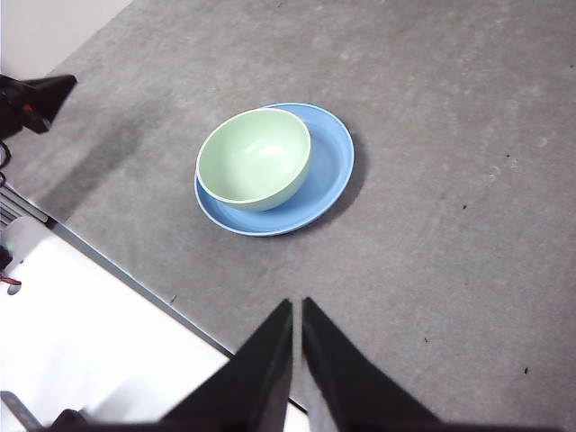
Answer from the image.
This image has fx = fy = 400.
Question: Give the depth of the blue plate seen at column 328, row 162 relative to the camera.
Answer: 49.0 centimetres

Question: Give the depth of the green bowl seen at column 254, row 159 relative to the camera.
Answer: 51.0 centimetres

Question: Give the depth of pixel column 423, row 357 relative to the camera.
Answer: 36.2 centimetres

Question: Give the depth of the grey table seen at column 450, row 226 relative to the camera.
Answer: 41.9 centimetres

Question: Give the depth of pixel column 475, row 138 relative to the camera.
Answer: 46.8 centimetres

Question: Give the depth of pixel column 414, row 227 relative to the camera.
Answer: 42.7 centimetres

